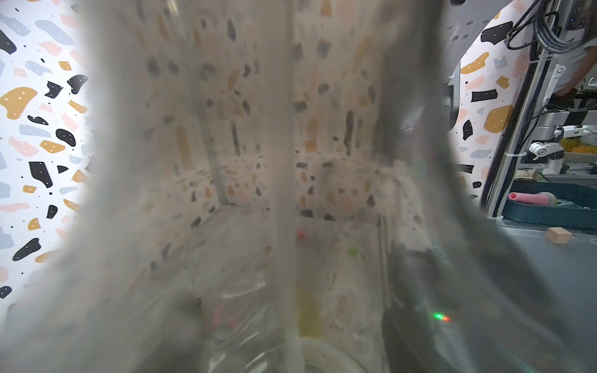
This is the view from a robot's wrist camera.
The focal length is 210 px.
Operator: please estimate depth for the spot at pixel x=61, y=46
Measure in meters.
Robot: Approx. 0.505 m.
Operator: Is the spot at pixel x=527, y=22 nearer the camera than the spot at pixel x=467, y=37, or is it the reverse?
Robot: The spot at pixel x=467, y=37.
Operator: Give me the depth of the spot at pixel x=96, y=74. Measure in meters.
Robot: Approx. 0.444 m.
